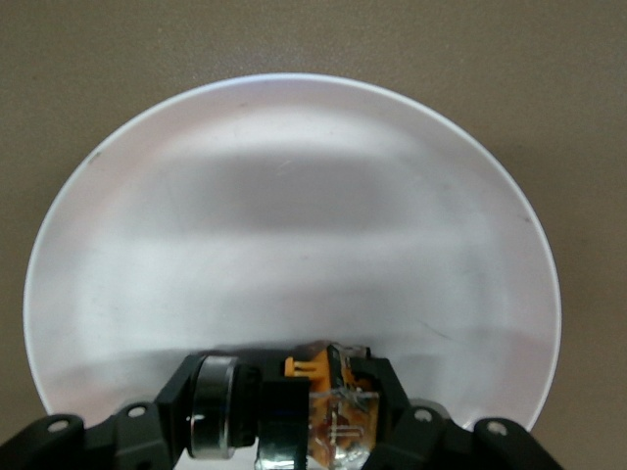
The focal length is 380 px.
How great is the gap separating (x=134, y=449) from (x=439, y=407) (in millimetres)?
113

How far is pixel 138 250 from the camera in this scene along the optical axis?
0.458ft

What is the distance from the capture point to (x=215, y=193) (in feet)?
0.44

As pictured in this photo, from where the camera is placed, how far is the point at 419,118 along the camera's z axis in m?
0.11

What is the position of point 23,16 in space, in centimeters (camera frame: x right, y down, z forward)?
(-9.5, -7.1, 12.2)

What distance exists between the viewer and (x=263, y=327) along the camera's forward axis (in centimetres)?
14.9

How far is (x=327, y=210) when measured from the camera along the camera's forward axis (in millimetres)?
137

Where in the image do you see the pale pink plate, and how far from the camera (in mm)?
[294,226], 139 mm

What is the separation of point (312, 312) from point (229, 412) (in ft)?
0.15

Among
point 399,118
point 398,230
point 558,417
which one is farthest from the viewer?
point 558,417

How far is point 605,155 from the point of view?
13.4cm

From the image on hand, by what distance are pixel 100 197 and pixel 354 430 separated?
11.6 cm

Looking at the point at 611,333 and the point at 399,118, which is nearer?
the point at 399,118

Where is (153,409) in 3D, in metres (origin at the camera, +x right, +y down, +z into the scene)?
(-0.049, 0.053, 0.114)

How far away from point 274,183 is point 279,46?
0.149 feet

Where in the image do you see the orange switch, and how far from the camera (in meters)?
(317,407), 0.126 meters

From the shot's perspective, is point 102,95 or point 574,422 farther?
point 574,422

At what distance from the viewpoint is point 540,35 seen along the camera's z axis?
0.12 meters

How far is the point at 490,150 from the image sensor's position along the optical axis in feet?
0.44
